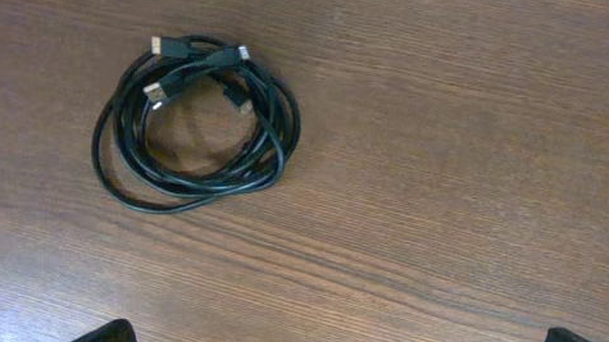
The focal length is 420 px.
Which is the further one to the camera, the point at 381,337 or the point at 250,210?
the point at 250,210

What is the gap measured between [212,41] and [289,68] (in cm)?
7.2

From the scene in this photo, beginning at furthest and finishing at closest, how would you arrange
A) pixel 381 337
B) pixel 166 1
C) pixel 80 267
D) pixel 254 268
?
pixel 166 1 → pixel 80 267 → pixel 254 268 → pixel 381 337

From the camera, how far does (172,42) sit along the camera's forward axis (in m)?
0.335

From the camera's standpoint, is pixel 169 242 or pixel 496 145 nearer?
pixel 496 145

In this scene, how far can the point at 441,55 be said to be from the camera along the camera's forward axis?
0.344m

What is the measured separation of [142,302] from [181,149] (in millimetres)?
127

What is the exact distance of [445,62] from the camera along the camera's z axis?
1.122ft

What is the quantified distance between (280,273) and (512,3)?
0.975ft

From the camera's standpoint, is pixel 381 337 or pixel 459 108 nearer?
pixel 381 337

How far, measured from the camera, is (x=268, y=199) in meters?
0.338

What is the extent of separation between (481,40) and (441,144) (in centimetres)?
9.7

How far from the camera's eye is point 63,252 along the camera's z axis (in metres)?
0.354

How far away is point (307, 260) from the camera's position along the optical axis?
323 millimetres

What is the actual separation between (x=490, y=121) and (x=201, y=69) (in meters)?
0.235

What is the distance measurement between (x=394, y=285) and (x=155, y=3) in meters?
0.323

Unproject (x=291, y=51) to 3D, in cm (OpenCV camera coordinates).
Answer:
(-1.0, -10.2, 36.5)

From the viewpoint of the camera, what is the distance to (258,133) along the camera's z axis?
338 millimetres

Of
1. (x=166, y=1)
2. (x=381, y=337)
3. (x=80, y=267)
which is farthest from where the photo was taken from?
(x=166, y=1)

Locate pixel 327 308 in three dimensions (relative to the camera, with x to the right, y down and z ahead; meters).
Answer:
(0.018, 0.105, 0.312)

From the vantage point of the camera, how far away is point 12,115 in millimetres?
390

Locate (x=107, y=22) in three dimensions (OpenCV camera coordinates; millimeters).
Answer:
(-176, -133, 398)

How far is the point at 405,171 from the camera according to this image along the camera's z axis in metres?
0.327
